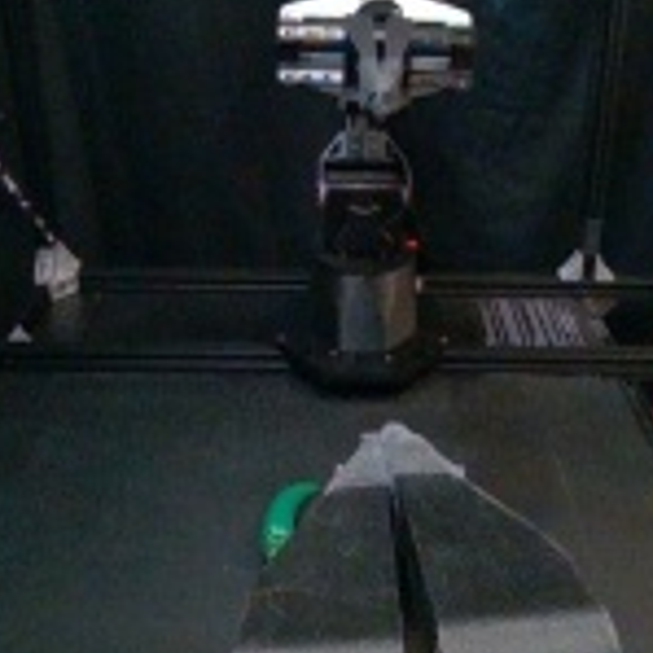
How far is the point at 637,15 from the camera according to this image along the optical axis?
0.98 metres

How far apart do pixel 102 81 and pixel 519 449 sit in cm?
73.5

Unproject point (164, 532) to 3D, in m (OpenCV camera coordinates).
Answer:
(-0.152, 0.145, 0.655)

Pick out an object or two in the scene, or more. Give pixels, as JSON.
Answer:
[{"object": "green toy", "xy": [278, 519]}]

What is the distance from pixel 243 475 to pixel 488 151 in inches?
22.40

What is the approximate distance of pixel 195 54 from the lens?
3.394ft

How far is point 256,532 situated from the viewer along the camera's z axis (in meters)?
0.65

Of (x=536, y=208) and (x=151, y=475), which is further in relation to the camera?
(x=536, y=208)

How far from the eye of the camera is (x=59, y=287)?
107.4cm

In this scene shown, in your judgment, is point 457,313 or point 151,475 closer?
point 151,475

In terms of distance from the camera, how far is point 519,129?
1.03 m

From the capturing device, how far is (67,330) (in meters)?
1.00

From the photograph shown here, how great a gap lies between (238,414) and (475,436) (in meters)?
0.27

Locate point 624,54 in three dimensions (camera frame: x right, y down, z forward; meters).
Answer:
(0.444, -0.303, 0.991)

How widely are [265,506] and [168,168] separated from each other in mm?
558

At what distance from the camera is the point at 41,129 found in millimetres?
1047

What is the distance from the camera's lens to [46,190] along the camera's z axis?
1069mm
